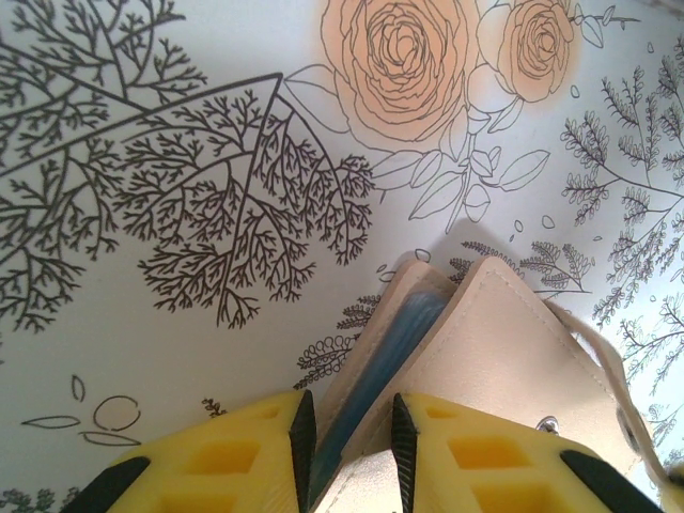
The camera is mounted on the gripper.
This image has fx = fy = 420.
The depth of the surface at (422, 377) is 9.6 cm.
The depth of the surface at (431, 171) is 9.7 cm.
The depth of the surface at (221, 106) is 7.1 cm.
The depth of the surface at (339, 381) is 9.8 cm.
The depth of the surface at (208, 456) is 7.0 cm.
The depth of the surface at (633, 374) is 18.0 cm.
